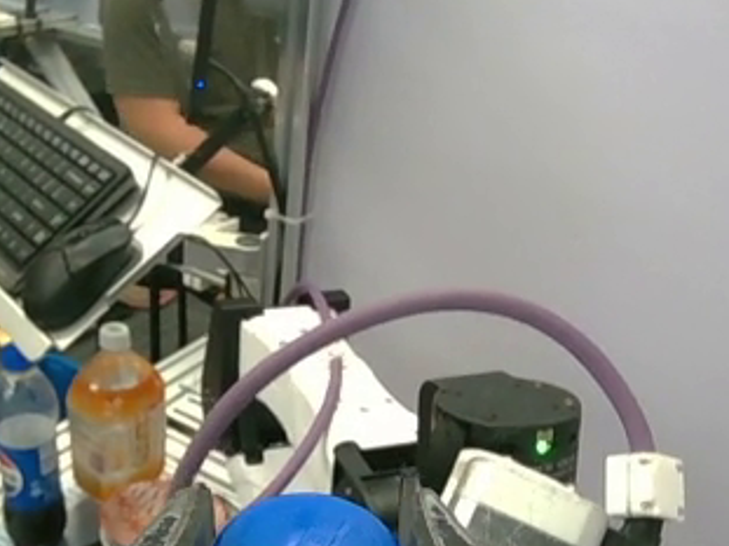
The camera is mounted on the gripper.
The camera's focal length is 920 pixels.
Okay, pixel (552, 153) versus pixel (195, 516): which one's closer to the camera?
pixel (195, 516)

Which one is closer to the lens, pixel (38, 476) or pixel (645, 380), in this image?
pixel (645, 380)

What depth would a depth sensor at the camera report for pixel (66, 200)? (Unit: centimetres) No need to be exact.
79

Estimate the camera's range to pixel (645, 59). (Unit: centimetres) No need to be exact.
67

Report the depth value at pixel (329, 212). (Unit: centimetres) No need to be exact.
86

